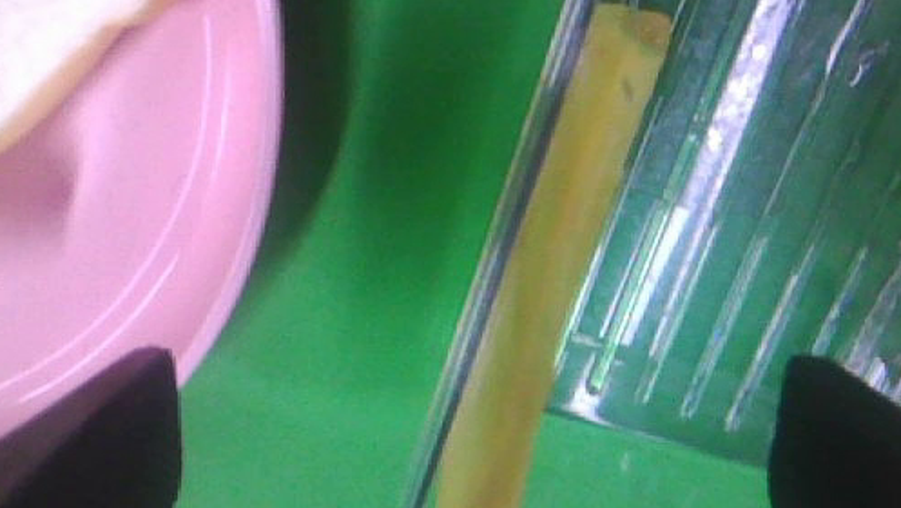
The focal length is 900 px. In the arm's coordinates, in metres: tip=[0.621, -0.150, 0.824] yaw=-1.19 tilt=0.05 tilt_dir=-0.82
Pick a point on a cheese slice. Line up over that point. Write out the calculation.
Cheese slice: at (539, 329)
Where the gripper would land: (484, 421)
Gap right in the picture ≈ 0.006 m
Gap up in the picture ≈ 0.015 m
Picture right, in the arm's axes = (cos(yaw), sin(yaw)) = (cos(-1.19), sin(-1.19)) = (0.372, -0.928)
Picture up, in the arm's axes = (-sin(yaw), cos(yaw)) = (0.928, 0.372)
Move = gap right × picture right + gap up × picture up = 0.006 × (0.372, -0.928) + 0.015 × (0.928, 0.372) = (0.016, 0.000) m
Goal = tip + move = (0.621, -0.150) + (0.016, 0.000) = (0.637, -0.150) m
Length of the move = √(0.016² + 0.000²) = 0.016 m
Lined up to begin with (within 0.02 m)? 0.016 < 0.02, so yes
